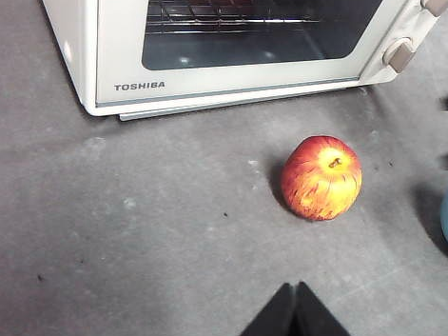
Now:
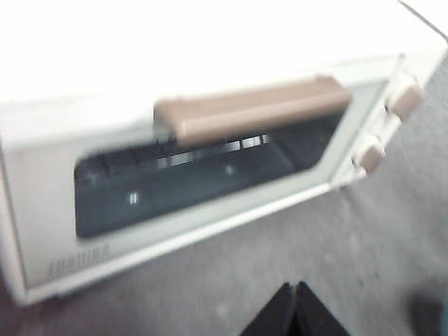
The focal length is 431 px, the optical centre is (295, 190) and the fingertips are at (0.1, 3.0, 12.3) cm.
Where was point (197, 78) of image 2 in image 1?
out of view
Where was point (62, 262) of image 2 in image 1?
[126, 86]
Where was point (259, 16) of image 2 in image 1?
out of view
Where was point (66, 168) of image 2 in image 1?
out of view
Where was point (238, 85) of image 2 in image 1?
out of view
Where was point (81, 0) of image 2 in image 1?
out of view
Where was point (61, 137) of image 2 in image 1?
out of view
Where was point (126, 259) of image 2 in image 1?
[176, 101]
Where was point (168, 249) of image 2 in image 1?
[211, 104]
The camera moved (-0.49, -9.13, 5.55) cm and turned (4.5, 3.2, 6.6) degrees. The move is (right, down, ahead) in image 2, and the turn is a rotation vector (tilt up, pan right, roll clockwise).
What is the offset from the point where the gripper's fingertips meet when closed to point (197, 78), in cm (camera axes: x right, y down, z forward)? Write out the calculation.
Same point in image 1: out of view, so can't triangulate
Estimated depth ≈ 24.0 cm
Right of the camera = (x - centre x) * depth / focal length = (197 - 295) * 24.0 / 431 = -5.5 cm
Down from the camera = (y - centre y) * depth / focal length = (78 - 190) * 24.0 / 431 = -6.2 cm
From the fingertips = (right, down, depth) - fingertips = (-5.5, -6.2, 24.0) - (0.1, 3.0, 12.3) = (-5.6, -9.2, 11.7) cm
Between the fingers? no
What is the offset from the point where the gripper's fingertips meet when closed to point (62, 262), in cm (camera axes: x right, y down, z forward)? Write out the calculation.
Same point in image 1: (126, 86)
Lens distortion: small
Without the rotation = (126, 86) rotated by (-4.5, -3.2, -6.6) degrees = (91, 141)
Disparity in y = 141 - 262 = -121 px
Pixels from centre = 141 - 190 = -49 px
Depth = (focal length * move down - pixels from centre * move ahead) / disparity = (431 * (-9.13) - (-49) * 5.55) / (-121) = (-3935.03 - (-271.95)) / (-121) = -3663.08 / (-121) = 30.3 cm
Right of the camera = (x - centre x) * depth / focal length = (62 - 295) * 30.3 / 431 = -16.4 cm
Down from the camera = (y - centre y) * depth / focal length = (262 - 190) * 30.3 / 431 = 5.1 cm
From the fingertips = (right, down, depth) - fingertips = (-16.4, 5.1, 30.3) - (0.1, 3.0, 12.3) = (-16.5, 2.1, 18.0) cm
Between the fingers? no
